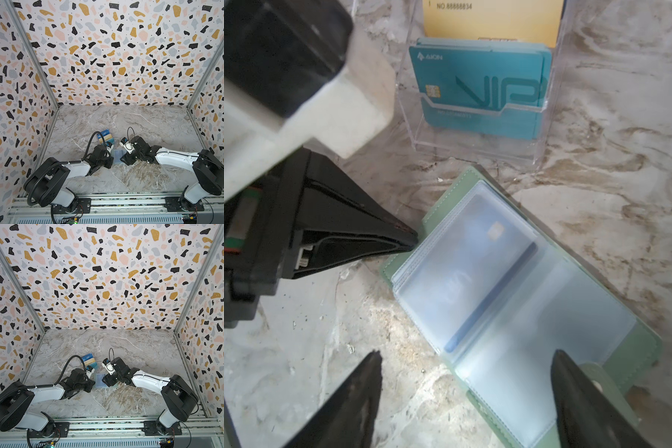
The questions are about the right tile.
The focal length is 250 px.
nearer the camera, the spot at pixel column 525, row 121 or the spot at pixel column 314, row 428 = The spot at pixel column 314, row 428
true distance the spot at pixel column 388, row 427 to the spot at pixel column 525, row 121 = 21.3 centimeters
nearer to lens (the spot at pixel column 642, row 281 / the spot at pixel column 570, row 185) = The spot at pixel column 642, row 281
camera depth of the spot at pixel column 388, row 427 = 17.3 centimeters
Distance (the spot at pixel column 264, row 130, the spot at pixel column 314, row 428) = 7.9 centimeters
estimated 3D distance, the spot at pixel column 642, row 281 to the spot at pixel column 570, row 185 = 7.1 centimeters
